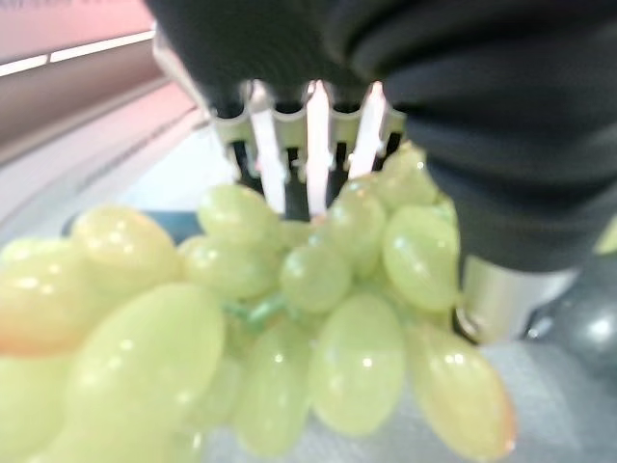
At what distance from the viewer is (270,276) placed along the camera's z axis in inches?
4.18

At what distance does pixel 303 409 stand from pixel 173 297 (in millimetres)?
51

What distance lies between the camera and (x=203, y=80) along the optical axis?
0.086 metres

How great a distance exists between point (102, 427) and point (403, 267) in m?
0.088

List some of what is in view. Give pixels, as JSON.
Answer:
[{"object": "grapes", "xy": [318, 317]}]

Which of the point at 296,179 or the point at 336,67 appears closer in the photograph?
the point at 336,67

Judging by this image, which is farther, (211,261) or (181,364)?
(211,261)

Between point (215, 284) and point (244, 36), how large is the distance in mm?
70

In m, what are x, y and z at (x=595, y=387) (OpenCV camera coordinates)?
(0.094, 0.046, 0.099)

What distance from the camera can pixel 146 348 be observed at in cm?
7.2

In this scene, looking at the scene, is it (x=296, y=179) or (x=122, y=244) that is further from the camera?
(x=296, y=179)

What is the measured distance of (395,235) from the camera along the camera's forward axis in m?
0.104

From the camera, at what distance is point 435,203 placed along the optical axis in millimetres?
117

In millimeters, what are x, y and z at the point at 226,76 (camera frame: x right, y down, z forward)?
(-24, -47, 84)

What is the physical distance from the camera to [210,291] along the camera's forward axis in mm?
95

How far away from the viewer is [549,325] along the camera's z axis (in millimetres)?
118

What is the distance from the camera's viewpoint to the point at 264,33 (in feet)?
0.215

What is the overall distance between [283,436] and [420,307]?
0.058 metres
